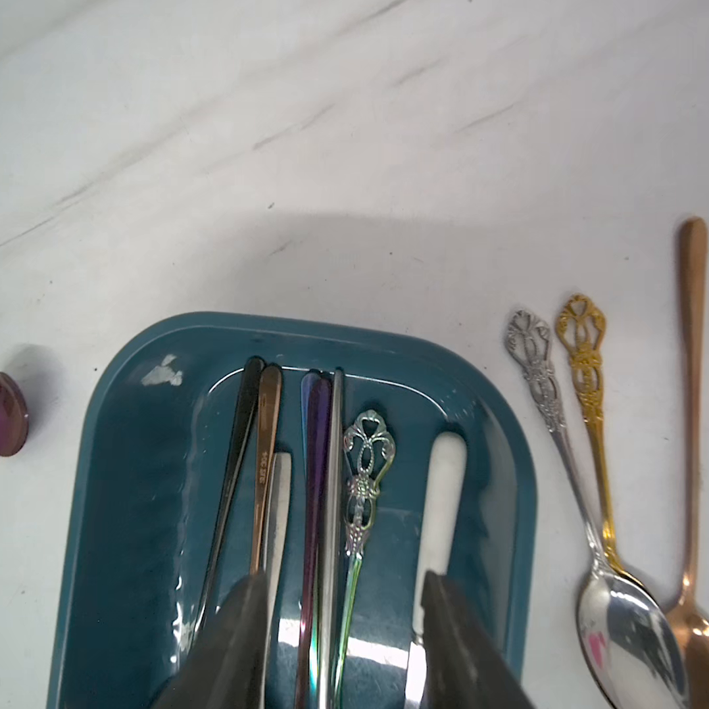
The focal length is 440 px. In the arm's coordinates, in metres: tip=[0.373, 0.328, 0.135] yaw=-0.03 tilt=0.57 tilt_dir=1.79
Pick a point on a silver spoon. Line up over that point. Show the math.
Silver spoon: pixel (625, 635)
Where the gripper would land: (383, 486)
Offset right in the picture ≈ 0.099 m
Offset up in the picture ≈ -0.050 m
Picture right, in the arm's axes = (cos(yaw), sin(yaw)) = (cos(-0.03), sin(-0.03)) = (1.000, -0.030)
Picture up, in the arm's axes = (-sin(yaw), cos(yaw)) = (0.030, 1.000)
Move = offset right × picture right + offset up × picture up = 0.099 × (1.000, -0.030) + (-0.050) × (0.030, 1.000) = (0.098, -0.053) m
Goal = tip + move = (0.373, 0.328) + (0.098, -0.053) = (0.471, 0.275) m
Distance to move = √(0.098² + (-0.053)²) = 0.111 m
Lined up before moving (within 0.02 m)? 0.111 ≥ 0.02, so no
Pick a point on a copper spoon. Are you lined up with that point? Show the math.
Copper spoon: pixel (2, 407)
Where the gripper would land: (383, 486)
Offset right in the picture ≈ -0.198 m
Offset up in the picture ≈ 0.032 m
Picture right, in the arm's axes = (cos(yaw), sin(yaw)) = (cos(-0.03), sin(-0.03)) = (1.000, -0.030)
Picture up, in the arm's axes = (-sin(yaw), cos(yaw)) = (0.030, 1.000)
Move = offset right × picture right + offset up × picture up = -0.198 × (1.000, -0.030) + 0.032 × (0.030, 1.000) = (-0.197, 0.038) m
Goal = tip + move = (0.373, 0.328) + (-0.197, 0.038) = (0.176, 0.366) m
Distance to move = √((-0.197)² + 0.038²) = 0.201 m
Lined up (within 0.02 m)? 0.201 ≥ 0.02, so no
